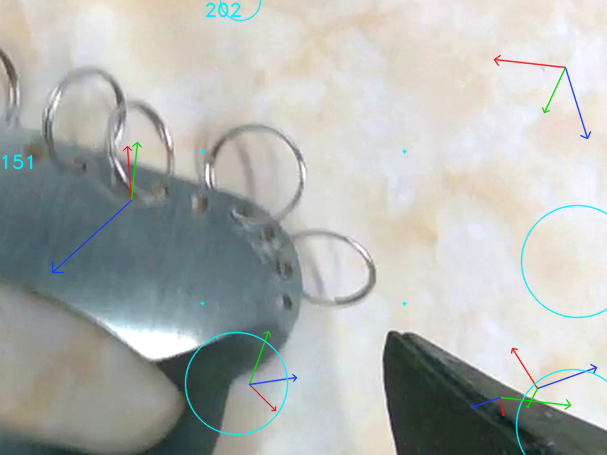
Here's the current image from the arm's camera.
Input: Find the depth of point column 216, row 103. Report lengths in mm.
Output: 178mm.
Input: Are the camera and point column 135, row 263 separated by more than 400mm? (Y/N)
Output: N.
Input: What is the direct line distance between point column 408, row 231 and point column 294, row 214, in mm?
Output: 33mm.
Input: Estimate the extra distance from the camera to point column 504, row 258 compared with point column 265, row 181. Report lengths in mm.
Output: 31mm.
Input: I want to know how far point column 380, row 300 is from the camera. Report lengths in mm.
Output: 191mm.
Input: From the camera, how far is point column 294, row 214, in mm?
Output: 183mm.
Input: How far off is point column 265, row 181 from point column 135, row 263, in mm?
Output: 39mm.
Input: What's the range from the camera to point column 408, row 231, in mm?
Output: 198mm.
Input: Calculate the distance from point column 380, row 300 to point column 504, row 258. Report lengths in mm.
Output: 42mm.
